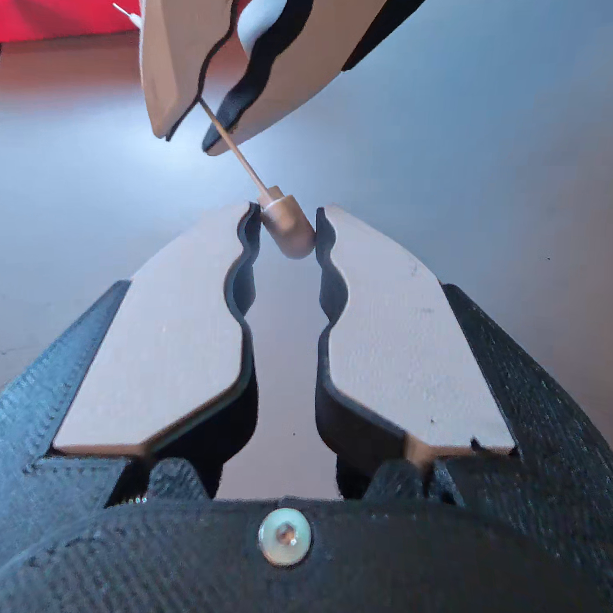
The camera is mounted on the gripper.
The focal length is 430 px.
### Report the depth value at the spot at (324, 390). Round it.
8 centimetres

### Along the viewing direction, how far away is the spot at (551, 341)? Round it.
23 centimetres

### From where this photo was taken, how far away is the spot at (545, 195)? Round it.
24 centimetres

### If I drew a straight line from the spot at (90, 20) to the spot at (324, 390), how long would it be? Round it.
37 centimetres

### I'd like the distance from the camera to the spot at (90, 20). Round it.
30 centimetres

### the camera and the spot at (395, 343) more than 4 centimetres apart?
yes

